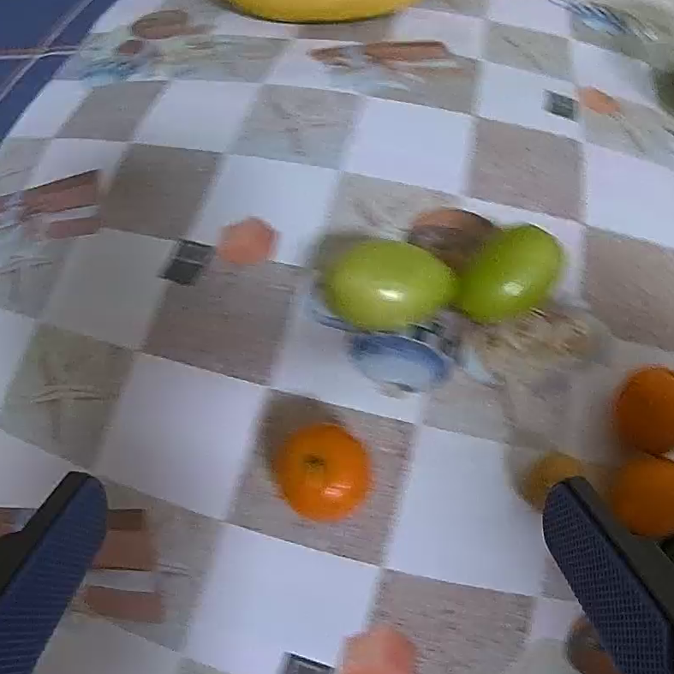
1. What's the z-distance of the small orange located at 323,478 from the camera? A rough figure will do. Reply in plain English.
0.18 m.
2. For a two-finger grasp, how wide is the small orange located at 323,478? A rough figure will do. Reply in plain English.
Approximately 0.03 m.
